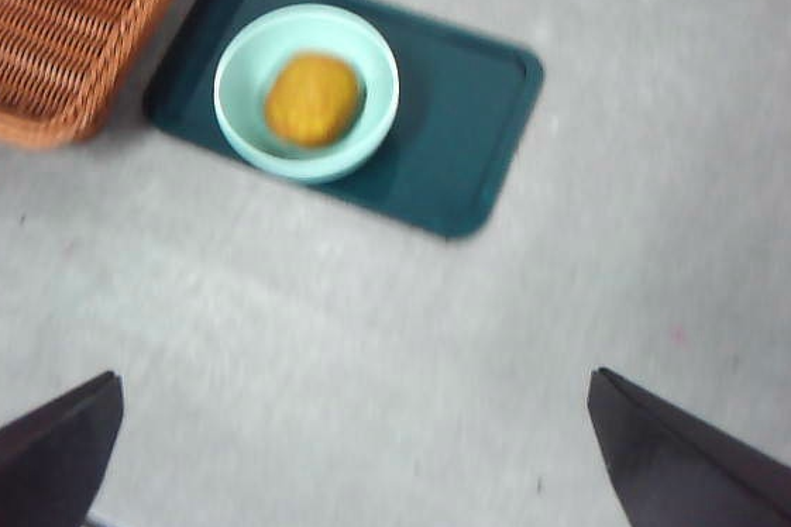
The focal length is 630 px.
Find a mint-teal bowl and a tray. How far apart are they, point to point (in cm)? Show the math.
Mint-teal bowl: pixel (254, 57), depth ≈ 43.3 cm
Tray: pixel (436, 172), depth ≈ 45.0 cm
Offset across the image ≈ 14.8 cm
Depth offset = 45.0 - 43.3 = 1.7 cm
Distance = sqrt(offset across the image^2 + depth offset^2) = sqrt(14.8^2 + 1.7^2) = 14.9 cm
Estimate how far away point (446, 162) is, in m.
0.451
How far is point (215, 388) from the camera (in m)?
0.413
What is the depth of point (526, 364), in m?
0.411
